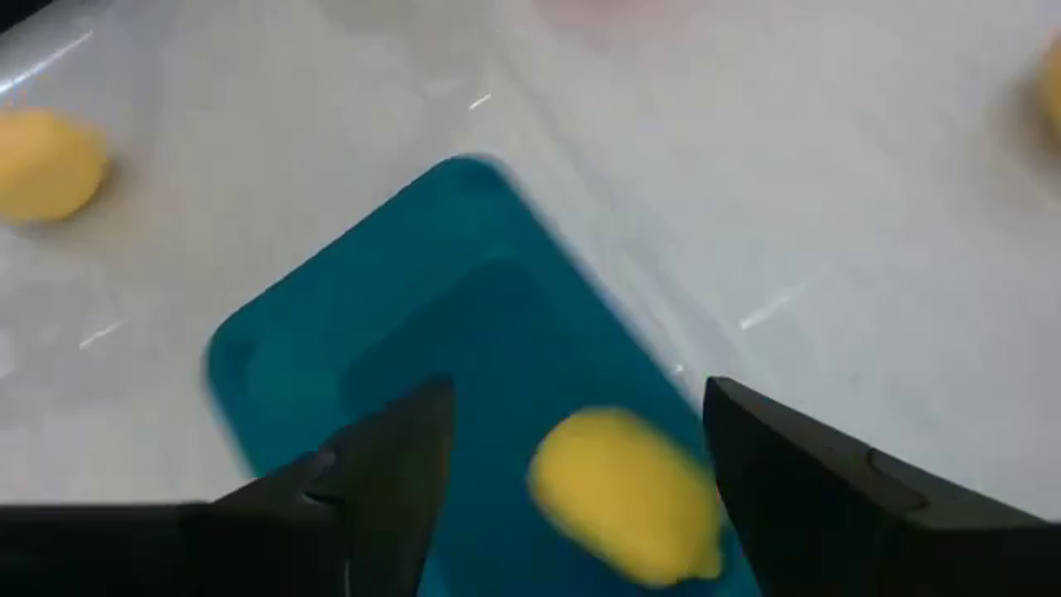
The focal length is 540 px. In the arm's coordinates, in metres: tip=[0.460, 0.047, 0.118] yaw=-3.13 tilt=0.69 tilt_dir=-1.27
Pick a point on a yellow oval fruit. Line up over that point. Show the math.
Yellow oval fruit: pixel (624, 495)
Going straight down, the gripper lands at: (617, 421)
Gap right in the image ~ 0.001 m
Gap up in the image ~ -0.023 m
Image right, in the arm's axes = (cos(yaw), sin(yaw)) = (cos(-3.13), sin(-3.13)) = (-1.000, -0.012)
Image up, in the arm's axes = (-sin(yaw), cos(yaw)) = (0.012, -1.000)
Move = gap right * image right + gap up * image up = 0.001 * (-1.000, -0.012) + (-0.023) * (0.012, -1.000) = (-0.001, 0.023) m
New position = tip + move = (0.460, 0.047) + (-0.001, 0.023) = (0.459, 0.070) m
Distance to move = sqrt((-0.001)**2 + 0.023**2) = 0.023 m
Lined up to begin with (within 0.02 m)? 0.023 >= 0.02, so no
